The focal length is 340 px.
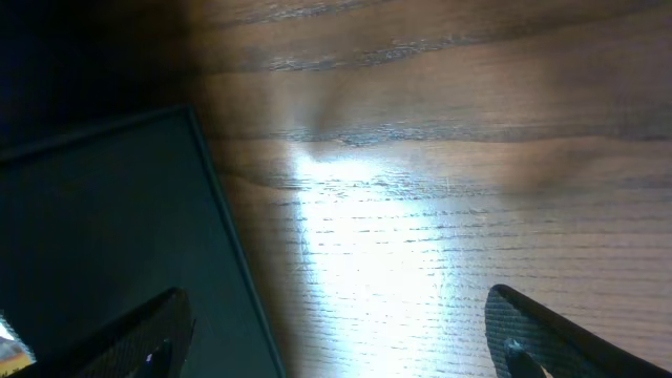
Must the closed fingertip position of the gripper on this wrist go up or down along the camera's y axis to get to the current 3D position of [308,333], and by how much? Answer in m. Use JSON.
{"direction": "down", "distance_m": 0.037}

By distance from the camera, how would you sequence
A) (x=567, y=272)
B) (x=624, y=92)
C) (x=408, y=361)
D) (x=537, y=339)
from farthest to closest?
(x=408, y=361), (x=567, y=272), (x=624, y=92), (x=537, y=339)

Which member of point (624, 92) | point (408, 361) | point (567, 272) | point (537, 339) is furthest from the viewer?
point (408, 361)

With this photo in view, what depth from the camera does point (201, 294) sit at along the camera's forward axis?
130 mm

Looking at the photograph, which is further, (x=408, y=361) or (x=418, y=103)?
(x=408, y=361)

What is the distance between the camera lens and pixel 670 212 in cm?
9.8

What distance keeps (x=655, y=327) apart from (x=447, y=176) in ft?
0.283

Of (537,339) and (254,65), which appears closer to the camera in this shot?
(537,339)

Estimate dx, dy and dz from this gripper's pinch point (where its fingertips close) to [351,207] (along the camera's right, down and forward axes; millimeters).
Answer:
(7, -27, 35)

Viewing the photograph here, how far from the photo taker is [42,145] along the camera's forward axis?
0.086 m

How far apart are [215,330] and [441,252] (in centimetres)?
9.4

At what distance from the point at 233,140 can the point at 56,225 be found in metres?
0.063

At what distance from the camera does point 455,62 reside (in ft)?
0.325

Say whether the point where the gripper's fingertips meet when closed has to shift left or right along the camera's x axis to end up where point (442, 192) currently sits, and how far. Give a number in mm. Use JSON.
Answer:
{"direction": "right", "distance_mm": 38}

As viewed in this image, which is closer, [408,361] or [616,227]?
[616,227]

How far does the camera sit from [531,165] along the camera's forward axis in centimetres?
10.4

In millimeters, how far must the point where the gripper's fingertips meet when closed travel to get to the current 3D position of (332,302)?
61

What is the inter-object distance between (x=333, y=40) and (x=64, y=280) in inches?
4.00

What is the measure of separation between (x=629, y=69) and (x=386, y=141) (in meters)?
0.067

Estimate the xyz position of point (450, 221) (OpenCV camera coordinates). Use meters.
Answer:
(0.042, 0.012, 0.120)

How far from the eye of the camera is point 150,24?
123 mm

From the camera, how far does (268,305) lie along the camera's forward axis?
167 mm

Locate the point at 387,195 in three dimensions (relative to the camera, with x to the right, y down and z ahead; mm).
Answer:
(20, 3, 123)

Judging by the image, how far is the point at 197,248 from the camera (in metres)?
0.130

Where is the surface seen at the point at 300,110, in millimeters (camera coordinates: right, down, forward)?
(-11, -27, 120)

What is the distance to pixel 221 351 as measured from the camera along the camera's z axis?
0.138m

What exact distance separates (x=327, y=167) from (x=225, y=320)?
77mm
